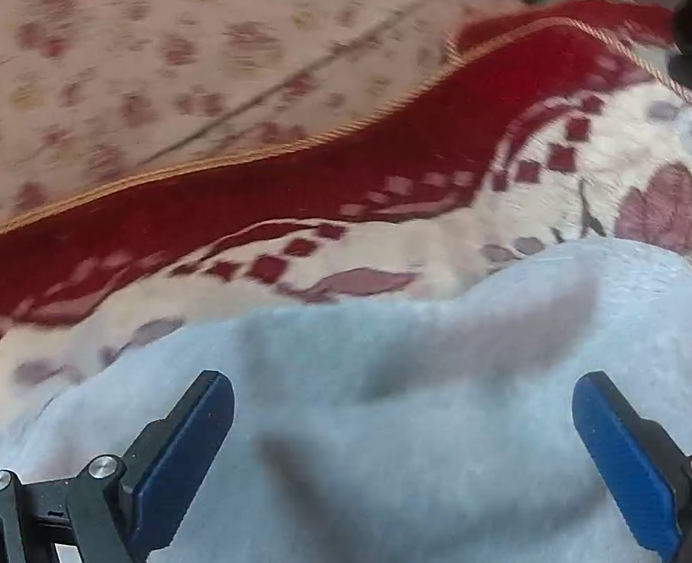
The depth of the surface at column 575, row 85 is 31.1 centimeters.
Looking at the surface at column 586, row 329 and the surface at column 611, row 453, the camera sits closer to the surface at column 611, row 453.
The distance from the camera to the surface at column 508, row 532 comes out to 11.5 centimeters.
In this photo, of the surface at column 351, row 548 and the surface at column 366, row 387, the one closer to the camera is the surface at column 351, row 548.
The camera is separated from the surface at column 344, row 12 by 34.5 centimeters.
